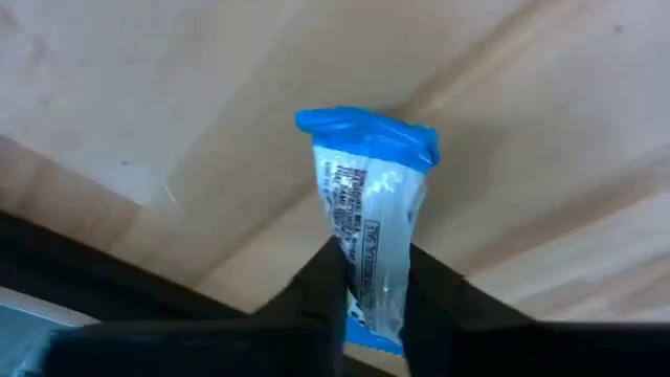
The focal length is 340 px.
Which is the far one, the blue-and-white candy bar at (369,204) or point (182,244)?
Point (182,244)
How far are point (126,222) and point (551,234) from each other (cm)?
Around 14.2 cm
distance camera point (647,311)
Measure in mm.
Around 142 mm
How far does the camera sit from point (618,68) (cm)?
Around 7.4 cm
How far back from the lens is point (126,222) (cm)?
Around 11.3 cm
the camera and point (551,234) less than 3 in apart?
No
